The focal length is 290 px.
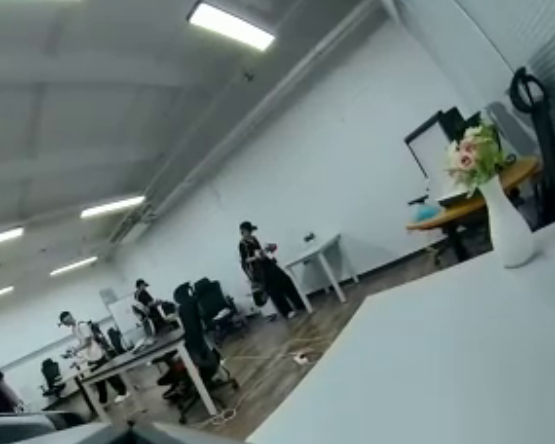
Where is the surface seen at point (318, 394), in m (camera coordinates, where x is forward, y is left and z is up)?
(0.587, -0.109, -0.348)

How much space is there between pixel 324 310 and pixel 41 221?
4742 mm

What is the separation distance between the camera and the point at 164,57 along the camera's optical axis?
3.528m

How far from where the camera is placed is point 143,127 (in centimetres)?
440.2

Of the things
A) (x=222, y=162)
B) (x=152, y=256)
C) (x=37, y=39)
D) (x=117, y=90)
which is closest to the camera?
(x=37, y=39)

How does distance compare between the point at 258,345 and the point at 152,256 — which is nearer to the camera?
the point at 258,345

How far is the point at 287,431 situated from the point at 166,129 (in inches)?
203.11

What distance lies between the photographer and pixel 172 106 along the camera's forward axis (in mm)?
4473

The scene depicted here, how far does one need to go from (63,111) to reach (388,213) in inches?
172.90

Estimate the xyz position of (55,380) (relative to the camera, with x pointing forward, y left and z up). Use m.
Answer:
(3.759, 3.838, -2.899)

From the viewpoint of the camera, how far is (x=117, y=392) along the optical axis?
11.023 feet

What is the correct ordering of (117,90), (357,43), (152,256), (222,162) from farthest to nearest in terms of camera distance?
1. (152,256)
2. (222,162)
3. (357,43)
4. (117,90)

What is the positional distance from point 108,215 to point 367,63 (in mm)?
5158

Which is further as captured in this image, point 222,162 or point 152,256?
point 152,256

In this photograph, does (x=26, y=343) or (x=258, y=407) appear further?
(x=26, y=343)

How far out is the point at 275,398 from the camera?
2245 mm

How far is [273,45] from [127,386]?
5.157 m

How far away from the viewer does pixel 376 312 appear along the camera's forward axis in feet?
3.035

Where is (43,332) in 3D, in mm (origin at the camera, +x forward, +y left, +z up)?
(4023, 4239, -2013)

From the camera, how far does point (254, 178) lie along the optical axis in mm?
5063

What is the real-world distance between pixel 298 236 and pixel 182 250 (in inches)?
99.27

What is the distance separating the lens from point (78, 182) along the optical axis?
427.4 centimetres

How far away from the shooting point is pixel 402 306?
867mm
